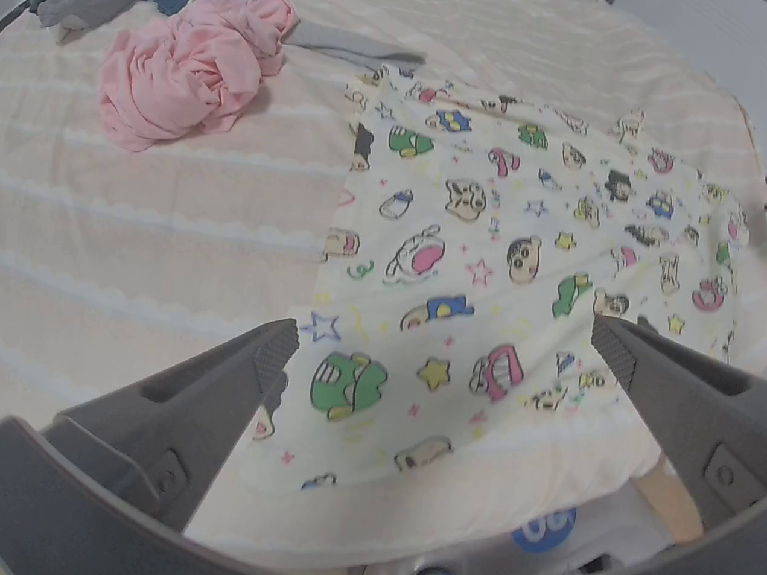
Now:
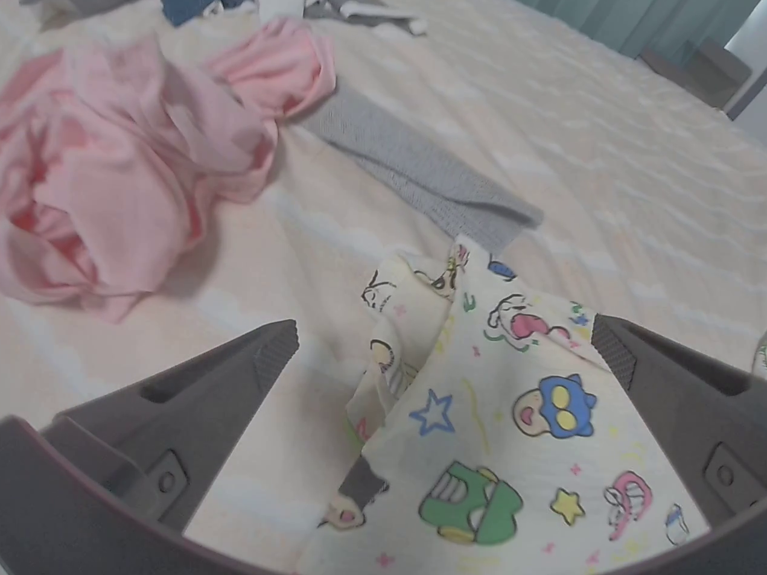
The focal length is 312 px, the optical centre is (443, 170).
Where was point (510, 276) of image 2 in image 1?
[412, 77]
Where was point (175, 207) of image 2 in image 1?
[257, 60]
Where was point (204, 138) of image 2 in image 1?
[260, 35]
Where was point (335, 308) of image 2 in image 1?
[333, 98]
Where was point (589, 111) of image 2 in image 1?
[462, 10]
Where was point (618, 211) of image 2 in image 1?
[481, 55]
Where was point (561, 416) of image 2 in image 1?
[452, 124]
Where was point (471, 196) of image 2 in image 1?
[386, 53]
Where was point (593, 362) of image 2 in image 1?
[467, 108]
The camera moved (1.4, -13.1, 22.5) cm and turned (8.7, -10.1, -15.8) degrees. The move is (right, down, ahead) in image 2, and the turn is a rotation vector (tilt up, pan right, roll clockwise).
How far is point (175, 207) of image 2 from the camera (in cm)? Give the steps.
Match in image 1: (257, 60)
Lens distortion: too large to triangulate
Depth by eye ≈ 11.8 cm
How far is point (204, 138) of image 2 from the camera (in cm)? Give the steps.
Match in image 1: (260, 35)
Lens distortion: too large to triangulate
Depth by eye ≈ 13.5 cm
